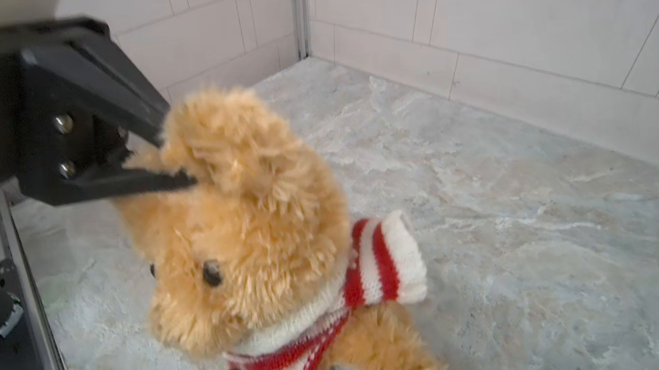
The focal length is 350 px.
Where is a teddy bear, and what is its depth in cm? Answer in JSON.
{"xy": [286, 286], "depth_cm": 14.0}
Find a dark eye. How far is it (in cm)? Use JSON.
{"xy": [210, 268], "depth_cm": 14.3}
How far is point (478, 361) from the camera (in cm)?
32.6
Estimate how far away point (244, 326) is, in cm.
14.8
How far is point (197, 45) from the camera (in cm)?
76.2
